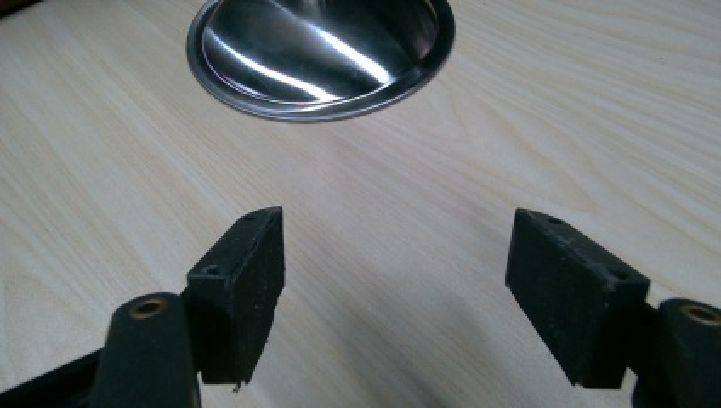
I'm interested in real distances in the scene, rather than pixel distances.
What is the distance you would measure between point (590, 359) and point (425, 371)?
0.060 metres

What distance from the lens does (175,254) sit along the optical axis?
0.142m

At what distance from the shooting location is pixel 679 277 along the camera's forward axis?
12.8 cm

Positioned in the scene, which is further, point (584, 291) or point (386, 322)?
point (386, 322)

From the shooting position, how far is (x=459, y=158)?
0.158m

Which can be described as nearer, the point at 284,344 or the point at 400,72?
the point at 284,344

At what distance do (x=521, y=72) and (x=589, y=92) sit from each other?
0.032m

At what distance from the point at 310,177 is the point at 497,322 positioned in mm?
91

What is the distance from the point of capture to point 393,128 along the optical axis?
0.168m

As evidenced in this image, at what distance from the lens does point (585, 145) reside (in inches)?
6.22

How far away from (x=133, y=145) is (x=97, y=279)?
0.065m

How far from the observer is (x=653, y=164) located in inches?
5.97

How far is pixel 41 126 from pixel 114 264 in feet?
0.313

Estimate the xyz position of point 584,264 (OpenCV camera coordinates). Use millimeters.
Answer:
(42, 11, 69)

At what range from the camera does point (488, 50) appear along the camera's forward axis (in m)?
0.192

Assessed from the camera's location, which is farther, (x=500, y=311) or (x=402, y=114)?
(x=402, y=114)

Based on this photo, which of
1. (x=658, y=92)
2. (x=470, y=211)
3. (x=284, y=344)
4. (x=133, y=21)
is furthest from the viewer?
(x=133, y=21)

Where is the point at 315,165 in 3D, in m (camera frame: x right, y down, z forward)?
(-0.019, -0.017, 0.160)

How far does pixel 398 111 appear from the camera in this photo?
173 mm

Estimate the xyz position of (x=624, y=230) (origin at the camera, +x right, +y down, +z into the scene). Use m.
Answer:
(0.100, 0.009, 0.138)

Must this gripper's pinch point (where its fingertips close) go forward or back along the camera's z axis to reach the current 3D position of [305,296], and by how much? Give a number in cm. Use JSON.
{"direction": "forward", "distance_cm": 1.9}

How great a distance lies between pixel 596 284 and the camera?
6.5 centimetres

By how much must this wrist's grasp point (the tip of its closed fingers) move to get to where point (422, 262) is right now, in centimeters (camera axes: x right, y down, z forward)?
(1.4, 1.3, 2.3)

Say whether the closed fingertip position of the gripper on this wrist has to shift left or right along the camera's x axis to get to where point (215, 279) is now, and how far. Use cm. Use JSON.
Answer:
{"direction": "left", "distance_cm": 3.4}

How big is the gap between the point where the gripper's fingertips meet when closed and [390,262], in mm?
27

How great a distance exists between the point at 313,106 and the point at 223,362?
0.131m

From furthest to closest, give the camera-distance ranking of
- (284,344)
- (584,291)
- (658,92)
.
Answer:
1. (658,92)
2. (284,344)
3. (584,291)
